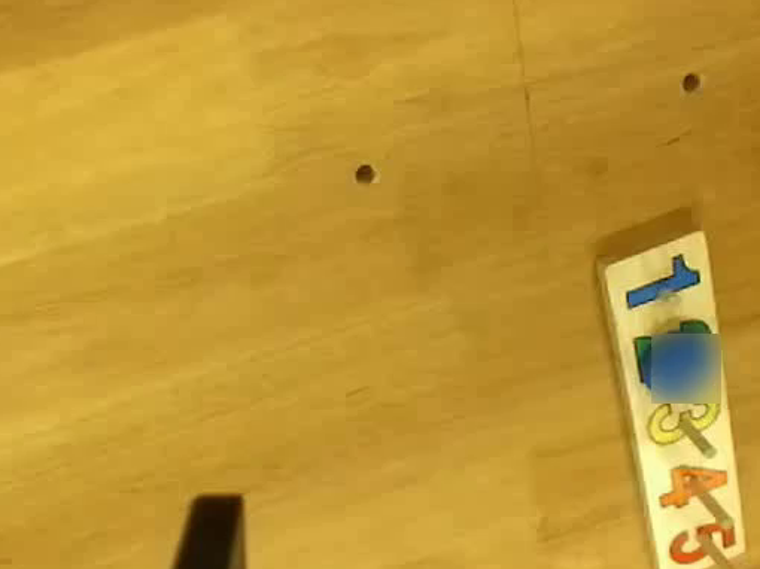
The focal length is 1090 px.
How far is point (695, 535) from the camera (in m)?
0.64
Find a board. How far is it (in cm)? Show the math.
Location: (660, 285)
Edges: (627, 429), (730, 411)
Size in pixels = √((730 - 627)² + (429 - 411)²) = 105 px
Actual size ≈ 5.9 cm
Depth = focal length · actual size / size in pixels = 1090 · 5.9 / 105 = 61.2 cm
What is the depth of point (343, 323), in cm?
53.6
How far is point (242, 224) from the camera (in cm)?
50.3
